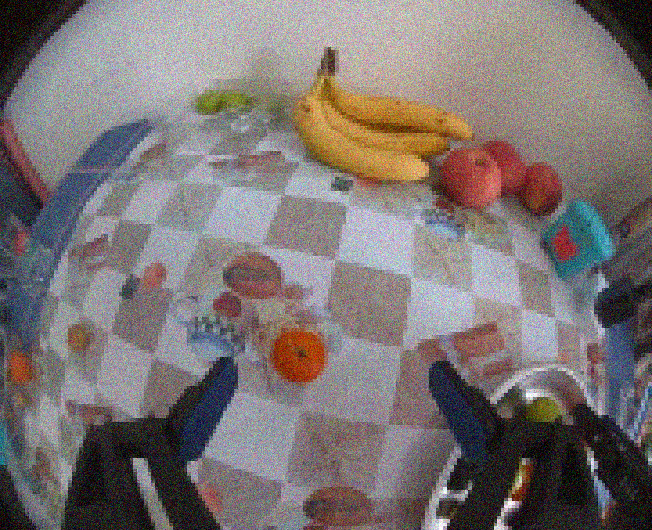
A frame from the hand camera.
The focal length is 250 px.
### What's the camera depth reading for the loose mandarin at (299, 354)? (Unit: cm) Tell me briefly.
15.5 cm or so.

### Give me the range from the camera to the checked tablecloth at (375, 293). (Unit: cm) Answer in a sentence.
Its depth is about 20.3 cm.

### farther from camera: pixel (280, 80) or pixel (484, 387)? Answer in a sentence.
Pixel (280, 80) is deeper.

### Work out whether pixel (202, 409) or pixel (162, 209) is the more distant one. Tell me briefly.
Looks like pixel (162, 209).

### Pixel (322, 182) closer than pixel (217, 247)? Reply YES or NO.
NO.

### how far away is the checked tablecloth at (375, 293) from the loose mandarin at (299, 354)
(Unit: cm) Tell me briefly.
Looks like 8.3 cm.

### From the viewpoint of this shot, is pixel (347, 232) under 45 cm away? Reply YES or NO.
YES.

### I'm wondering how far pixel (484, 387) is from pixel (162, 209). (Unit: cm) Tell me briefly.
37.1 cm

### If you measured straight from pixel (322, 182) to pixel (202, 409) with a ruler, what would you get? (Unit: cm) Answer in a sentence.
It's about 23.7 cm.

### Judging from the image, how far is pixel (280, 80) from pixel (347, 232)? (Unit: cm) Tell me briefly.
Approximately 27.3 cm.

